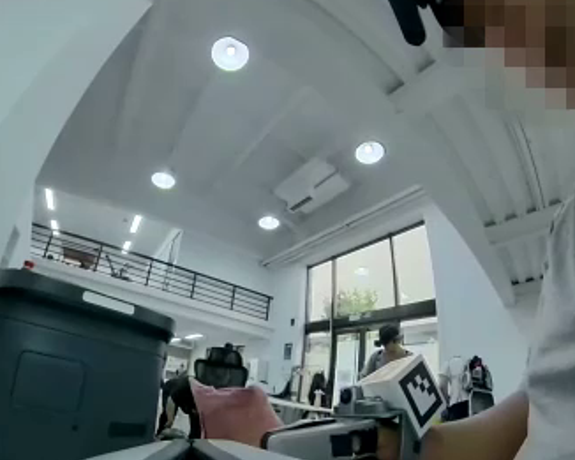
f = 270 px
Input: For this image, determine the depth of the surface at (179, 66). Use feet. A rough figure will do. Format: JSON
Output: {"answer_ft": 14}
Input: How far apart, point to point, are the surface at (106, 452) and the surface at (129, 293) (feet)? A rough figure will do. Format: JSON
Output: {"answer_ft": 19}
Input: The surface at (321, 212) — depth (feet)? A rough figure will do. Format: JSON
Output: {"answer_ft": 22}
